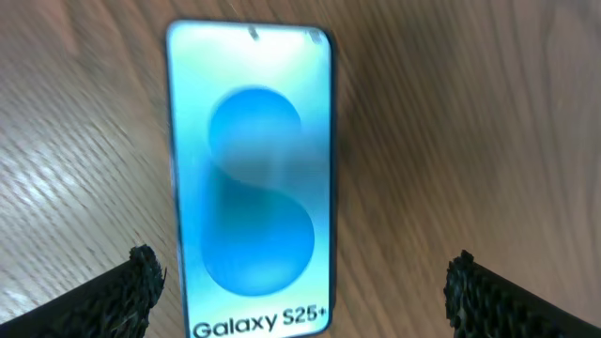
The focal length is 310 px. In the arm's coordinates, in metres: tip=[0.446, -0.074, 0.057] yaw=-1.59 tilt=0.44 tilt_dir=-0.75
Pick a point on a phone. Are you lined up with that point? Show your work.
Phone: pixel (251, 69)
Going straight down, the gripper lands at: (265, 223)
Offset right in the image ~ -0.006 m
Offset up in the image ~ 0.072 m
Image right, in the arm's axes = (cos(yaw), sin(yaw)) = (cos(-1.59), sin(-1.59)) = (-0.019, -1.000)
Image up, in the arm's axes = (-sin(yaw), cos(yaw)) = (1.000, -0.019)
Move = offset right * image right + offset up * image up = -0.006 * (-0.019, -1.000) + 0.072 * (1.000, -0.019) = (0.072, 0.005) m
New position = tip + move = (0.446, -0.074) + (0.072, 0.005) = (0.518, -0.069) m
Length of the move = sqrt(0.072**2 + 0.005**2) = 0.072 m
Lined up (within 0.02 m)? 0.072 >= 0.02, so no
